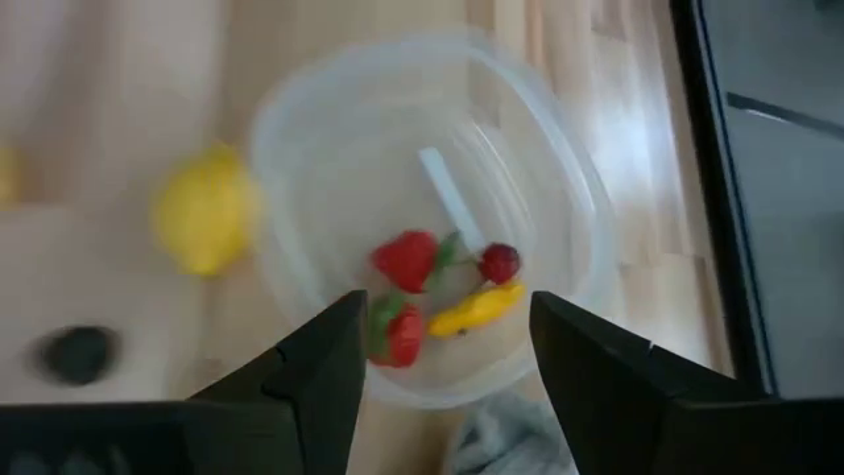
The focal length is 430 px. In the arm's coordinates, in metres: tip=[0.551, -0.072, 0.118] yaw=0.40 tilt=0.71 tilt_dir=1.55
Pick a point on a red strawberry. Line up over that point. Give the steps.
Red strawberry: pixel (499, 264)
Going straight down, the gripper lands at: (380, 329)
Gap right in the image ≈ 0.068 m
Gap up in the image ≈ 0.037 m
Image right, in the arm's axes = (cos(yaw), sin(yaw)) = (cos(0.40), sin(0.40)) = (0.921, 0.389)
Image up, in the arm's axes = (-sin(yaw), cos(yaw)) = (-0.389, 0.921)
Move = gap right × image right + gap up × image up = 0.068 × (0.921, 0.389) + 0.037 × (-0.389, 0.921) = (0.048, 0.061) m
New position = tip + move = (0.551, -0.072) + (0.048, 0.061) = (0.599, -0.011) m
Length of the move = √(0.048² + 0.061²) = 0.078 m
Lined up before moving (within 0.02 m)? 0.078 ≥ 0.02, so no
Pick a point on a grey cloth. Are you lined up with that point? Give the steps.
Grey cloth: pixel (508, 441)
Going straight down, the gripper lands at: (380, 329)
Gap right in the image ≈ 0.062 m
Gap up in the image ≈ -0.047 m
Image right, in the arm's axes = (cos(yaw), sin(yaw)) = (cos(0.40), sin(0.40)) = (0.921, 0.389)
Image up, in the arm's axes = (-sin(yaw), cos(yaw)) = (-0.389, 0.921)
Move = gap right × image right + gap up × image up = 0.062 × (0.921, 0.389) + (-0.047) × (-0.389, 0.921) = (0.075, -0.019) m
New position = tip + move = (0.551, -0.072) + (0.075, -0.019) = (0.626, -0.091) m
Length of the move = √(0.075² + (-0.019)²) = 0.077 m
Lined up (within 0.02 m)? 0.077 ≥ 0.02, so no
